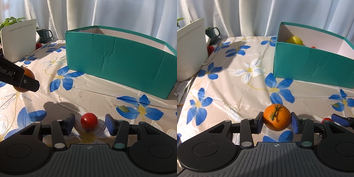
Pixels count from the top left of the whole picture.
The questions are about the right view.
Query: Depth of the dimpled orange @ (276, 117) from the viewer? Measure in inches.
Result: about 4.6 inches
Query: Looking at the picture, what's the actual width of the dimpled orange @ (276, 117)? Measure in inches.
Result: about 1.4 inches
